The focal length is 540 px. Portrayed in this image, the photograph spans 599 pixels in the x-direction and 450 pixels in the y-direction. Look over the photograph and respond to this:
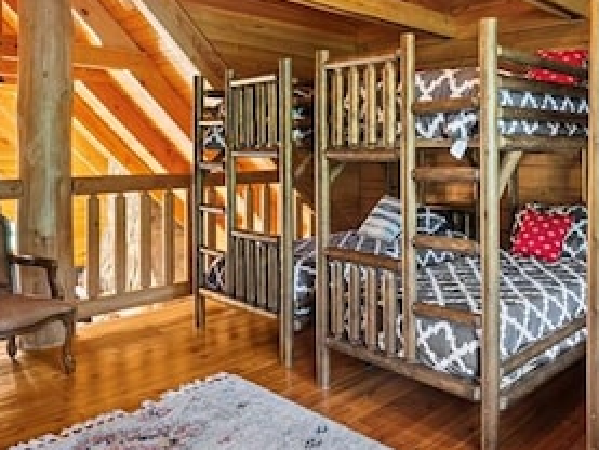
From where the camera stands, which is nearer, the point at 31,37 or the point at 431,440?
the point at 431,440

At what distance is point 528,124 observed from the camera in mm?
2401

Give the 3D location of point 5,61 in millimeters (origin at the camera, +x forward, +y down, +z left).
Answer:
(5547, -1583, 2637)

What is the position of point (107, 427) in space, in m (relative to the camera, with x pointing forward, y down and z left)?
(2.91, 0.89, 0.82)

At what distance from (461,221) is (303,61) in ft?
7.64

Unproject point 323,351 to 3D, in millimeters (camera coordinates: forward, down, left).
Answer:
(3144, 670, -176)

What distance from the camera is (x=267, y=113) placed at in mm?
3568

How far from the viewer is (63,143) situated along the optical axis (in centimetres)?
396

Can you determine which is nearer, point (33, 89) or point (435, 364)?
point (435, 364)

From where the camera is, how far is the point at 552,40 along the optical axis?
155 inches

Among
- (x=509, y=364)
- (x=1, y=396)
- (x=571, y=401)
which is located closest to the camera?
(x=509, y=364)

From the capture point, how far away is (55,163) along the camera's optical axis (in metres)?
3.94

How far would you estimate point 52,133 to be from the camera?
3911mm

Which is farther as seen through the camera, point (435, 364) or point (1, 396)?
point (1, 396)

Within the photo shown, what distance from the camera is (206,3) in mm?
4706

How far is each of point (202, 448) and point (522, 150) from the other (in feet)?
6.27

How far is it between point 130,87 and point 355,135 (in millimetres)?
3706

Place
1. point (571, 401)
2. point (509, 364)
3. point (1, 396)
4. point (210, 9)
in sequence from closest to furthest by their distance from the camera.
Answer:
1. point (509, 364)
2. point (571, 401)
3. point (1, 396)
4. point (210, 9)

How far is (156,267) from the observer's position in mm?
5213

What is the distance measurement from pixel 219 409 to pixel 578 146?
2.23 metres

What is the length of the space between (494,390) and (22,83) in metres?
3.44

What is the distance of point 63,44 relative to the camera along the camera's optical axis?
3.87 meters

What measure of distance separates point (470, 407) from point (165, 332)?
91.8 inches
